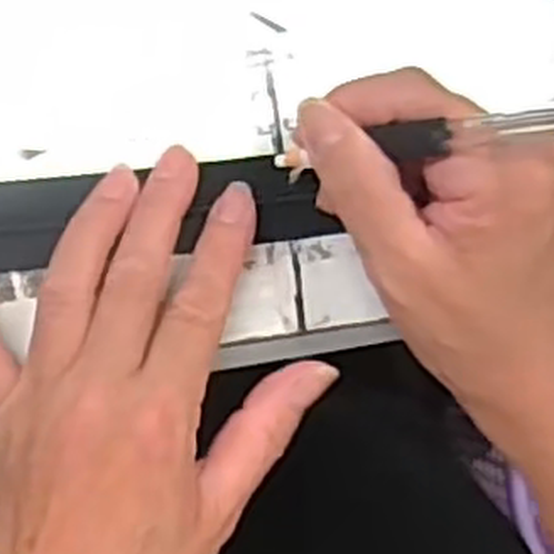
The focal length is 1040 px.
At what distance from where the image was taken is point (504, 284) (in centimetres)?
32.1

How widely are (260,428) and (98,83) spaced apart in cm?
13.0

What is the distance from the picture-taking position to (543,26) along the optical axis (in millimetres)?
392

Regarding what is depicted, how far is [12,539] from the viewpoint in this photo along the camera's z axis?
0.324 metres

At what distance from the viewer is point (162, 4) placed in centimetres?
36.1

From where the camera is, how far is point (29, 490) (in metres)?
0.321

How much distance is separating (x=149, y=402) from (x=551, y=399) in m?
0.124

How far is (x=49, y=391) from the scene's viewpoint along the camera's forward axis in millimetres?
321

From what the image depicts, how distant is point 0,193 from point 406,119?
0.139m

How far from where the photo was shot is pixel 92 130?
354mm

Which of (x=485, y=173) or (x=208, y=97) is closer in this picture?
(x=485, y=173)

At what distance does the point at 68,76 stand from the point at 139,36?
29 millimetres

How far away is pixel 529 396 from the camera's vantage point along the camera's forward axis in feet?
1.103

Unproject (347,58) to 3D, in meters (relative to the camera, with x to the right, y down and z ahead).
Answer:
(0.025, -0.078, 0.374)

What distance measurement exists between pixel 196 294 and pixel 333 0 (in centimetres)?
12.0

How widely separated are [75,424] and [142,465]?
0.024 meters

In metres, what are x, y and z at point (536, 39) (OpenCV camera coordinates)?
(0.094, -0.087, 0.391)

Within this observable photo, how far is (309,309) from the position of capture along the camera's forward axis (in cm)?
37.3

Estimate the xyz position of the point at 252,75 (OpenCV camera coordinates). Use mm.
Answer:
(-9, -72, 369)
